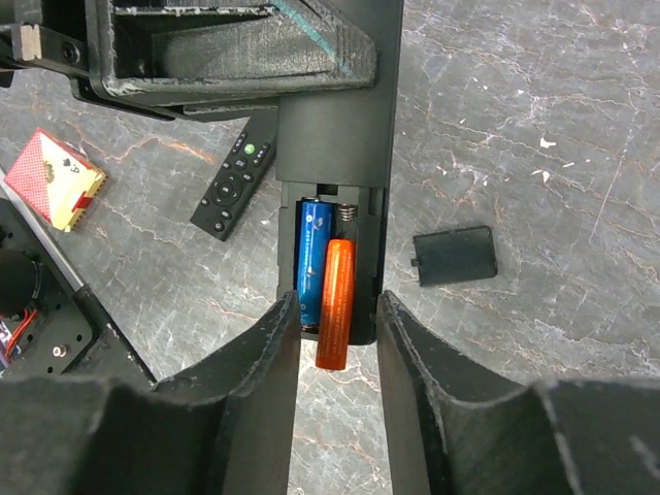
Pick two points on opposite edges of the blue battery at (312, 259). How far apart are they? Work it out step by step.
Real span: about 4.2 cm
Opposite edges: (306, 328), (318, 202)
Span in the image = sqrt((318 - 306)^2 + (328 - 202)^2) = 127 px
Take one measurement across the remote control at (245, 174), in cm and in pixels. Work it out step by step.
Real span: about 3.6 cm
Opposite edges: (224, 161), (259, 182)
Span in the image = sqrt((259 - 224)^2 + (182 - 161)^2) = 41 px
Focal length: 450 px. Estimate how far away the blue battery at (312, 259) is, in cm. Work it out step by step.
Distance = focal length * real span / span in the image = 450 * 4.2 / 127 = 14.9 cm
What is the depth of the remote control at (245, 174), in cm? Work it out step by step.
Distance = focal length * real span / span in the image = 450 * 3.6 / 41 = 39.5 cm
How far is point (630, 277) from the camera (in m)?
0.296
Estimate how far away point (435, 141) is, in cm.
34.9
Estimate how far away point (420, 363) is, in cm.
8.5
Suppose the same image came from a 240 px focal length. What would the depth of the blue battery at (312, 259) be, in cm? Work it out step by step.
Distance = focal length * real span / span in the image = 240 * 4.2 / 127 = 7.9 cm
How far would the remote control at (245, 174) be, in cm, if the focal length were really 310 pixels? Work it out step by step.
Distance = focal length * real span / span in the image = 310 * 3.6 / 41 = 27.2 cm
